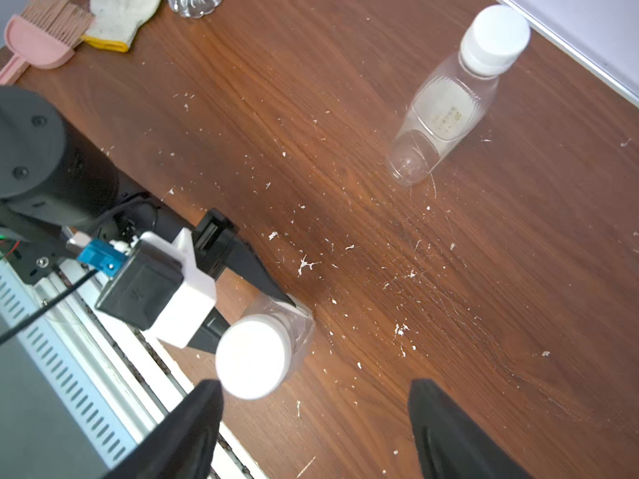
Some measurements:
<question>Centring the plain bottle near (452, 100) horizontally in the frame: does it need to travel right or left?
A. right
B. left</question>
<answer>B. left</answer>
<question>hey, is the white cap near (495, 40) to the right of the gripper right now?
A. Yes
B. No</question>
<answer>A. Yes</answer>
